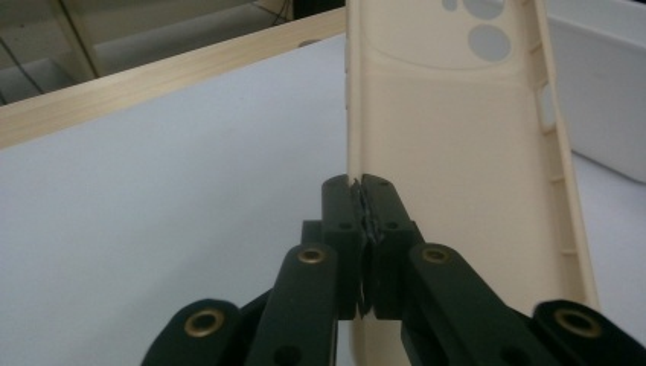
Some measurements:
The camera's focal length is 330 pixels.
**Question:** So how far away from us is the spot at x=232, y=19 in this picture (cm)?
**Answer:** 162.1 cm

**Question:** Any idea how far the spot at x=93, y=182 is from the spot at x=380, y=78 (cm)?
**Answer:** 21.2 cm

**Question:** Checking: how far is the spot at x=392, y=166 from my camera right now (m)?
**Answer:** 0.106 m

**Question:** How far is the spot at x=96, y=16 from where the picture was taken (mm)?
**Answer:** 1143 mm

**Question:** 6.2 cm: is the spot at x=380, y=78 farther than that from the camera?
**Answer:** Yep

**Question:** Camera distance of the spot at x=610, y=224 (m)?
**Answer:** 0.235 m

